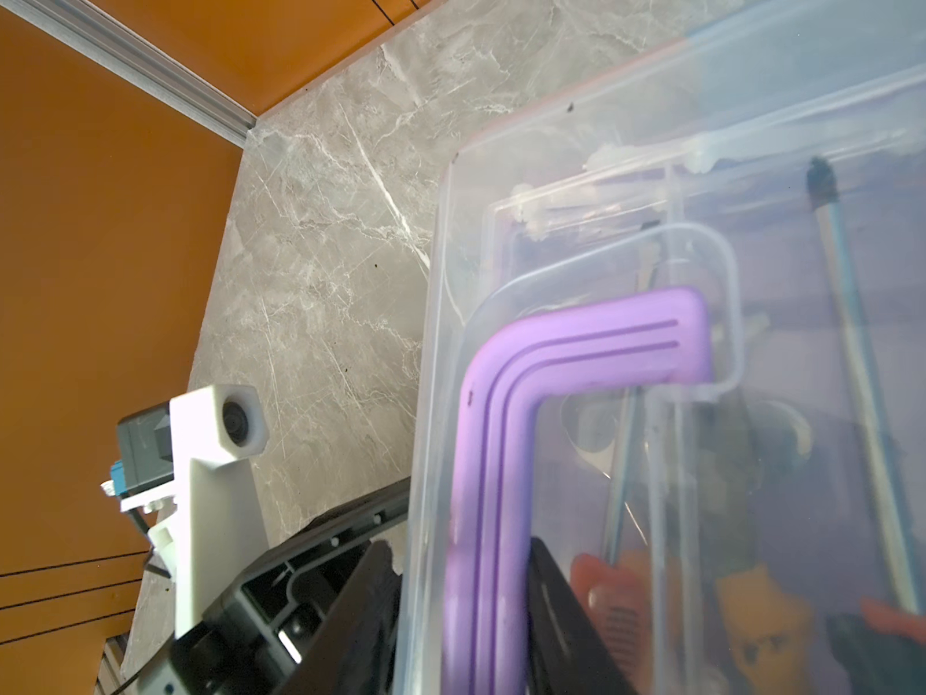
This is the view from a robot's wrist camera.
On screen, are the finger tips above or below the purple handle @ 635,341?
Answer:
below
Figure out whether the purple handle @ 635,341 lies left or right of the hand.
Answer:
right
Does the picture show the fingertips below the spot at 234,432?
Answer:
yes
